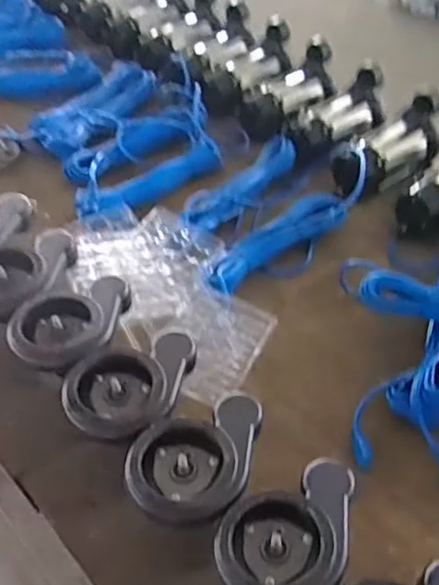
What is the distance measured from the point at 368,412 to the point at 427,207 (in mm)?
454

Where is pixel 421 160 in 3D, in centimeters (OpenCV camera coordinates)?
(43.5, -28.0, 132.0)

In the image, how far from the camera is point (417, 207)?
1154 millimetres

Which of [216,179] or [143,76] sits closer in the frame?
[216,179]

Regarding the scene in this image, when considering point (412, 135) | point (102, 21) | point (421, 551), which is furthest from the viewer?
point (102, 21)

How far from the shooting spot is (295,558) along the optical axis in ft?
1.828

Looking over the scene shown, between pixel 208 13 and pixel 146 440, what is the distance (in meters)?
1.426

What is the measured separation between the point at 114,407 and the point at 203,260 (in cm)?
37.9

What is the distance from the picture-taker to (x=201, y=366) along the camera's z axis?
906 mm

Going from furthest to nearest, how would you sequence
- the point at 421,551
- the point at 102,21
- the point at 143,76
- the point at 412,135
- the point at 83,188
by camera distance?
the point at 102,21 → the point at 143,76 → the point at 412,135 → the point at 83,188 → the point at 421,551

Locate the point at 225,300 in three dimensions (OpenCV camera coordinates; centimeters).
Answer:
(1.0, 1.4, 97.8)

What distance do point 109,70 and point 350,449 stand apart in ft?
3.899

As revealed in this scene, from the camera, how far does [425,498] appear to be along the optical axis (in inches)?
30.62

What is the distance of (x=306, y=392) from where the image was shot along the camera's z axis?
35.44 inches

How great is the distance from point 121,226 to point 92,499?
1.793 ft

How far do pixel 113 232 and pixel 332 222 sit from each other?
41.3 cm

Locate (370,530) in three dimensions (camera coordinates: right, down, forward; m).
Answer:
(0.199, 0.314, 0.761)

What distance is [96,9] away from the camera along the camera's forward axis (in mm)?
1822

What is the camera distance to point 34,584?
2.225 ft

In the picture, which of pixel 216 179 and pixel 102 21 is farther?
pixel 102 21

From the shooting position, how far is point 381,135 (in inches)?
54.56

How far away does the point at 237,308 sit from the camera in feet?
3.222

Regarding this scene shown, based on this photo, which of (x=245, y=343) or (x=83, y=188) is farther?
(x=83, y=188)
